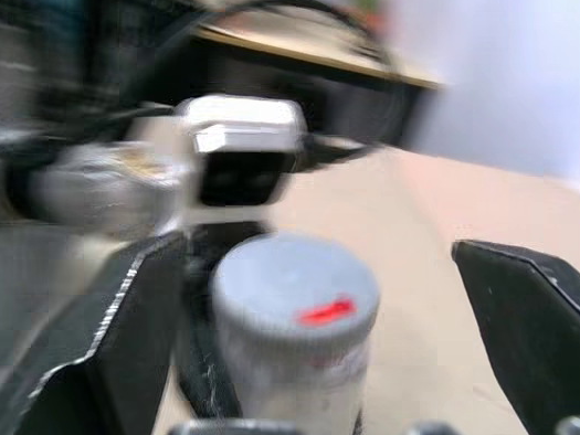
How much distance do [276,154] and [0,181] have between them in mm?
200

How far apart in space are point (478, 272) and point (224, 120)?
0.11 metres

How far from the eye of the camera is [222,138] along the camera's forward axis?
166 mm

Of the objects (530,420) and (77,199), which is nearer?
(530,420)

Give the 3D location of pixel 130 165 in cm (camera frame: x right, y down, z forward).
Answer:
(-10.1, -3.4, 27.7)

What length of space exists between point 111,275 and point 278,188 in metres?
0.13

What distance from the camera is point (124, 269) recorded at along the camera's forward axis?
0.241 feet

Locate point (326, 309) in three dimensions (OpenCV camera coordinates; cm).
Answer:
(1.0, 2.5, 12.0)

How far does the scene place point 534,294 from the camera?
74mm

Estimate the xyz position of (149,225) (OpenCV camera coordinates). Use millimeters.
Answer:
(-90, 5, 279)

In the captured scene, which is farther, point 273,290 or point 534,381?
point 273,290

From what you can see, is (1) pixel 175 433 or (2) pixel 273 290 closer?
(1) pixel 175 433

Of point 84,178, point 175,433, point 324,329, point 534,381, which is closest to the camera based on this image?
point 175,433

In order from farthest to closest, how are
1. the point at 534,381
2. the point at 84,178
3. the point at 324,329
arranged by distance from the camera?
the point at 84,178, the point at 324,329, the point at 534,381

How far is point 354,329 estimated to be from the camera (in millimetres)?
118

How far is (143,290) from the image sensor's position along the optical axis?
7.4 cm

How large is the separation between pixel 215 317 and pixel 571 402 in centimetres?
8.9

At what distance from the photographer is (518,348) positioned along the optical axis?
8.0 centimetres

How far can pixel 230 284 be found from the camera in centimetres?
12.4

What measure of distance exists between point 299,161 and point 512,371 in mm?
129

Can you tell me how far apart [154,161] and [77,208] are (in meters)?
0.06

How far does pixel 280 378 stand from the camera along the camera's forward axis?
12.0cm

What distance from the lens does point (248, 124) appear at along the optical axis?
0.17 meters
